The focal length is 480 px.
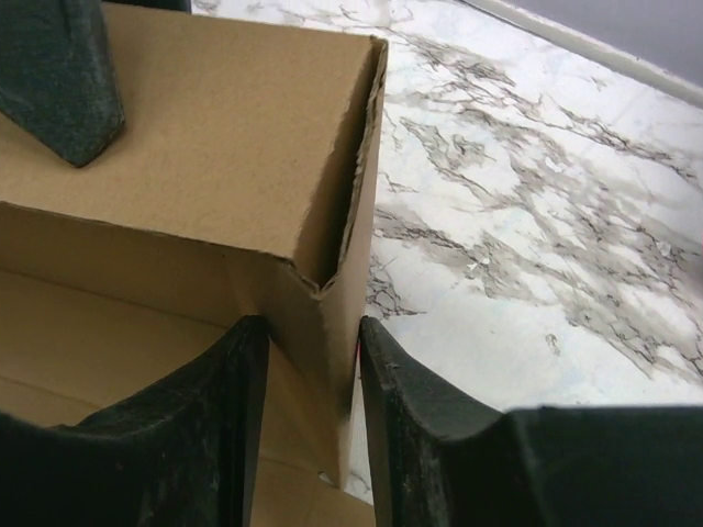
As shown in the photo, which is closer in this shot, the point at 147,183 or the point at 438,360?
the point at 147,183

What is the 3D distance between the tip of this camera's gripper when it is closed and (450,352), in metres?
0.13

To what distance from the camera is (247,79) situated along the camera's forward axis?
9.4cm

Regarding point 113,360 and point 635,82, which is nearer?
point 113,360

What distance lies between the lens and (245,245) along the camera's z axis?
0.08 meters

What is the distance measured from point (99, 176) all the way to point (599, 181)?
0.32 m

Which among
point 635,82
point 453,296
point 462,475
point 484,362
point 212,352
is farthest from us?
point 635,82

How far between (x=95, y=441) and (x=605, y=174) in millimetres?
356

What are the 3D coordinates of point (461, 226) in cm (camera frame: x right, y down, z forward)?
(6.9, -2.3, 30.3)

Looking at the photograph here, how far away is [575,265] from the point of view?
288 mm

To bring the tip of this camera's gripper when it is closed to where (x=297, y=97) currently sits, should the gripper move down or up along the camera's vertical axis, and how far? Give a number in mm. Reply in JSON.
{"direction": "up", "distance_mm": 52}

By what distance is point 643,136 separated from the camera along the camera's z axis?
351mm

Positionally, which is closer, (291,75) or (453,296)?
(291,75)

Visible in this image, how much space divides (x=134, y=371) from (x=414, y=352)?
0.457ft

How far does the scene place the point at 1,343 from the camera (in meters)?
0.21

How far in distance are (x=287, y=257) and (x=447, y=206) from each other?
0.25 m

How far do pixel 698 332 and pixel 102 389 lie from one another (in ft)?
1.00

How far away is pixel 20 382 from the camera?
20.5 cm

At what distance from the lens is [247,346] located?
11.5cm

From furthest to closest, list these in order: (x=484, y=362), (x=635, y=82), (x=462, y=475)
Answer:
(x=635, y=82)
(x=484, y=362)
(x=462, y=475)

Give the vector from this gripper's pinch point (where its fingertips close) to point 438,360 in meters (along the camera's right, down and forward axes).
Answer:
(0.058, 0.031, 0.104)

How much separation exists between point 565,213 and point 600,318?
7.5cm

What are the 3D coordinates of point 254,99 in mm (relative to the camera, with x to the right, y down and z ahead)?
(-19, -32, 91)

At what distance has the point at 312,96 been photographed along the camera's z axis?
92mm

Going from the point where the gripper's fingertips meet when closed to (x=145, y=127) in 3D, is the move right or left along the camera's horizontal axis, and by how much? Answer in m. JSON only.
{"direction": "left", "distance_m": 0.027}

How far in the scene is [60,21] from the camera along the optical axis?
76 mm

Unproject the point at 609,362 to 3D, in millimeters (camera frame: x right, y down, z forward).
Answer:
(134, 52, 254)
